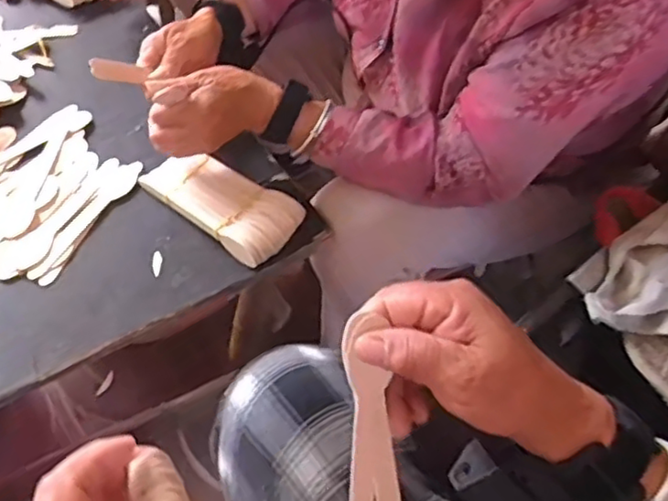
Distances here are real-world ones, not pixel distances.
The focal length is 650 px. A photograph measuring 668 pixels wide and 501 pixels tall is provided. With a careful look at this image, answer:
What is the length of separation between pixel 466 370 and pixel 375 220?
1.102 ft

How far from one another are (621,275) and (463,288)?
0.372 metres

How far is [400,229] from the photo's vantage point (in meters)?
0.679

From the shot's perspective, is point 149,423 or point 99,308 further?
point 149,423

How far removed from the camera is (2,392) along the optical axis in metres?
0.503

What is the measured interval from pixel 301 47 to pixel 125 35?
0.825 ft

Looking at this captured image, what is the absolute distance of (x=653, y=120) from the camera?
85.6 cm

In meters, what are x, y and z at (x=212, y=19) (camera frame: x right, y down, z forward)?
(-0.135, -0.258, 0.698)

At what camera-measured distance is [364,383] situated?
0.368 metres

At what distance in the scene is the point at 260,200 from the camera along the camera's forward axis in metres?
0.637

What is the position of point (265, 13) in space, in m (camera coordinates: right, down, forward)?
(-0.085, -0.293, 0.783)

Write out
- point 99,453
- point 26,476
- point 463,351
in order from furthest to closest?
1. point 26,476
2. point 463,351
3. point 99,453

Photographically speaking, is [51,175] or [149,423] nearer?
[51,175]

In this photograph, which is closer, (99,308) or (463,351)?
(463,351)

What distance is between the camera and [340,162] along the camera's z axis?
2.102ft

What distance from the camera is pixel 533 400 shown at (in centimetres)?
35.5

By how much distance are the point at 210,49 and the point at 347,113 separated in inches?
7.23

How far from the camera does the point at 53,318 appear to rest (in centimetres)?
55.3

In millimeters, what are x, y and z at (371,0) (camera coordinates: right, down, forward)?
(41, -291, 753)

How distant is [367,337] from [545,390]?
0.296 feet

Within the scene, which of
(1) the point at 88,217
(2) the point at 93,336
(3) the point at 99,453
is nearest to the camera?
(3) the point at 99,453

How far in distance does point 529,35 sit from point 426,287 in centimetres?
32.9

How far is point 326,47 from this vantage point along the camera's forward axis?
0.902m
